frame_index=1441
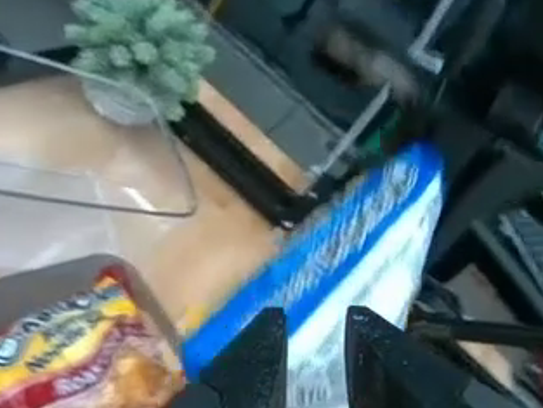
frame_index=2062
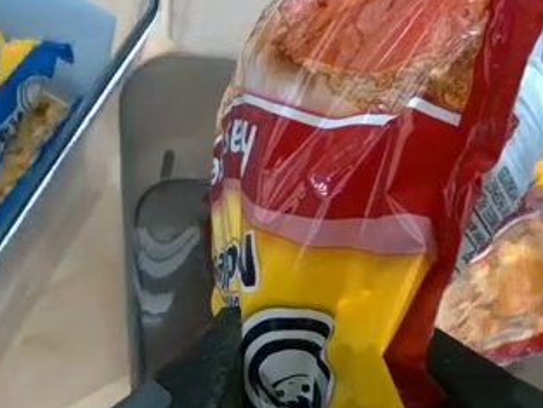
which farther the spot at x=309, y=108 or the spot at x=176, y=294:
The spot at x=176, y=294
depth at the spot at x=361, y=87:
8.7 cm
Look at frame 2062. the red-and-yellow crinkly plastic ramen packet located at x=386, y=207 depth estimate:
7.8 cm
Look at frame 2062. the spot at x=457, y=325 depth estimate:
20.7 cm
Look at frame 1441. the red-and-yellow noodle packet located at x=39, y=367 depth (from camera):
30.8 cm
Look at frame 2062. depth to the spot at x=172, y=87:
30.1 cm
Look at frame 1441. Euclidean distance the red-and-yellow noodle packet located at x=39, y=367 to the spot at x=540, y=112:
29.0 cm
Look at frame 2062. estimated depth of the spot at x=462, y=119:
7.6 cm
